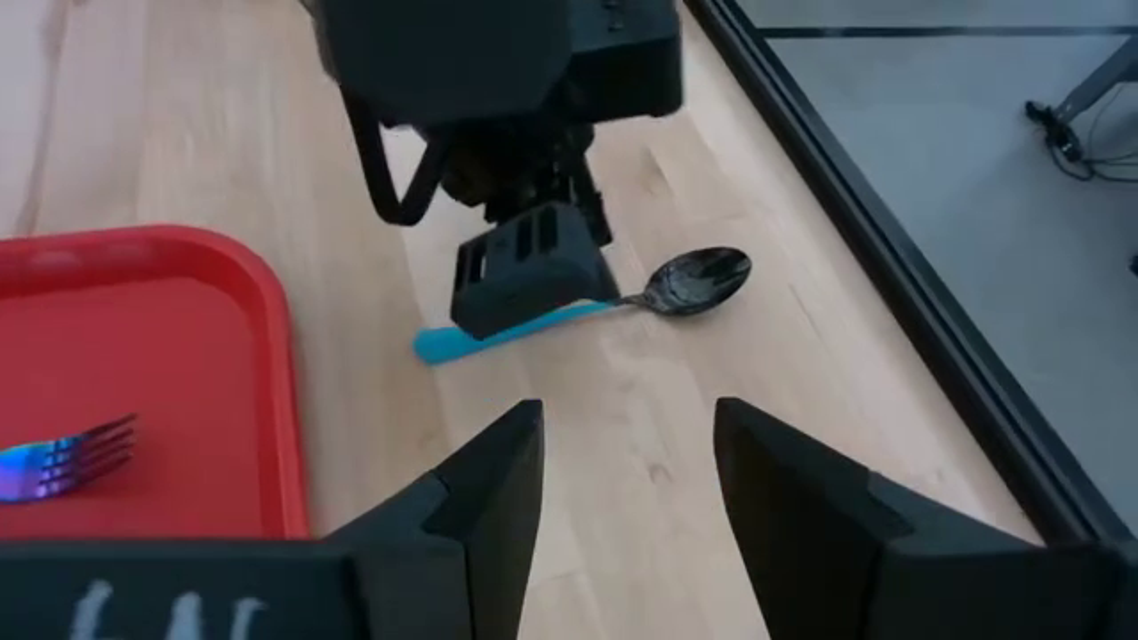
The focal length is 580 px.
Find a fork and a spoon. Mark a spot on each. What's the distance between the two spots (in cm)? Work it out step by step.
Fork: pixel (48, 468), depth ≈ 23.6 cm
Spoon: pixel (701, 276), depth ≈ 34.2 cm
Offset across the image ≈ 30.8 cm
Depth offset = 34.2 - 23.6 = 10.6 cm
Distance = sqrt(offset across the image^2 + depth offset^2) = sqrt(30.8^2 + 10.6^2) = 32.6 cm
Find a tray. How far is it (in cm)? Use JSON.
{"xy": [144, 310], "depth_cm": 28.7}
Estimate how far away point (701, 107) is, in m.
0.451
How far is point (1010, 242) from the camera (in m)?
1.767
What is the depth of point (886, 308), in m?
0.371
